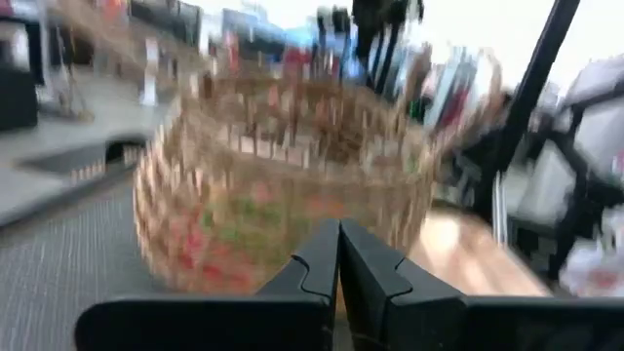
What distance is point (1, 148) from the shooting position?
2.52 m

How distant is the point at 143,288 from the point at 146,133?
12.848 feet

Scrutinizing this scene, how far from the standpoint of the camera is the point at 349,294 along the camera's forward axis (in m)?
0.09

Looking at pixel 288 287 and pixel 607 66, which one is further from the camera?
pixel 607 66

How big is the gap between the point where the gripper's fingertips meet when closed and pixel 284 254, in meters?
0.13

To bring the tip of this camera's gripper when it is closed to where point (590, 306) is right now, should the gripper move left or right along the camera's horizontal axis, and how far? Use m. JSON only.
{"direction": "right", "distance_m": 0.020}

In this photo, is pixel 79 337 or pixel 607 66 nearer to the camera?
pixel 79 337

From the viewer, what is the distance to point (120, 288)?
33.2 cm

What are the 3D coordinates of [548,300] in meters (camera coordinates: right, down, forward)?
(0.027, 0.014, 0.036)

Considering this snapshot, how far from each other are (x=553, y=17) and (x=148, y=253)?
2.680ft

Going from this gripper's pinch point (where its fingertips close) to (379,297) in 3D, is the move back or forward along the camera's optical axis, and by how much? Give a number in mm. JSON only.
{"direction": "back", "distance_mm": 48}

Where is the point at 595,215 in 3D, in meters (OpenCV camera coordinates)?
(0.672, 0.090, 0.746)

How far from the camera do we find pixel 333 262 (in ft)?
0.24

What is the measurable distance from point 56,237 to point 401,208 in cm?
40.6

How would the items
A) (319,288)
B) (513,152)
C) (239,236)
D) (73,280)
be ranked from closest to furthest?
(319,288)
(239,236)
(73,280)
(513,152)

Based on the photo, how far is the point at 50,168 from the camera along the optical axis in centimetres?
241.6

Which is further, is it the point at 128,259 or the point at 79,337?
the point at 128,259

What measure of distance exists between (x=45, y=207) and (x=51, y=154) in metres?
2.91

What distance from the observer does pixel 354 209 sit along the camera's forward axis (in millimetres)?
232

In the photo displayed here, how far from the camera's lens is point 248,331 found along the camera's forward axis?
0.04 metres

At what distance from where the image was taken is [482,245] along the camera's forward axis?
2.112 feet

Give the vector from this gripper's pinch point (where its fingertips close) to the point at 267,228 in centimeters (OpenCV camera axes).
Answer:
(-4.3, 1.7, 11.4)

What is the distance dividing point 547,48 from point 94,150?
133.56 inches

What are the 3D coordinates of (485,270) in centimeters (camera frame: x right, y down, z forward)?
(29.6, 16.0, 54.3)

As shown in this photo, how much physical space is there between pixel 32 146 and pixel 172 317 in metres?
3.60

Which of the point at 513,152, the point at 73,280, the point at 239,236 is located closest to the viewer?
the point at 239,236

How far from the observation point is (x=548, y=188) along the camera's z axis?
288.9cm
